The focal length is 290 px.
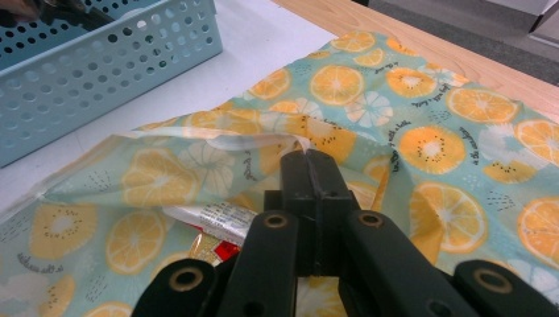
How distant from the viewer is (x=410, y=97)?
0.847 feet

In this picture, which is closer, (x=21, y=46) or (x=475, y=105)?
(x=475, y=105)

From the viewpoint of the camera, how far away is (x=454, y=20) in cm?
134.2

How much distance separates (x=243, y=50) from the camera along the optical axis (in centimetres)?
34.4

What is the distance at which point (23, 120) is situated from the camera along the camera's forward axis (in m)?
0.264

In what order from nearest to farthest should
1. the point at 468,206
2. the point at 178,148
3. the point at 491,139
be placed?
the point at 178,148
the point at 468,206
the point at 491,139

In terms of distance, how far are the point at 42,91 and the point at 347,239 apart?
0.306 metres

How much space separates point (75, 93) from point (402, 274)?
322mm

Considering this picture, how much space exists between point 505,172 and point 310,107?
16.0 centimetres

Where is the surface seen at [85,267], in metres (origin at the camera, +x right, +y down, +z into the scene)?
(-0.144, 0.081, 0.211)

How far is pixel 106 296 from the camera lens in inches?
7.72

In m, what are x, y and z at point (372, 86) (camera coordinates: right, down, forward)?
(0.089, -0.068, 0.273)

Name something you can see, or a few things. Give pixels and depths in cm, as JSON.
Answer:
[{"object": "basket", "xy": [99, 73], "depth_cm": 27.6}, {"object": "orange-print cloth bag", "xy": [422, 145], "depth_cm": 22.9}, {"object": "red-and-white packet", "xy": [211, 221], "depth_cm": 17.6}]

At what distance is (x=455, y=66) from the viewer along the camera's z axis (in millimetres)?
307

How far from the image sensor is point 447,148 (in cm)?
22.3

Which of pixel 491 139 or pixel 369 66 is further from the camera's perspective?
pixel 369 66

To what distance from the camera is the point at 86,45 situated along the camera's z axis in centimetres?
25.4

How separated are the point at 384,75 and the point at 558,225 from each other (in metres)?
0.173
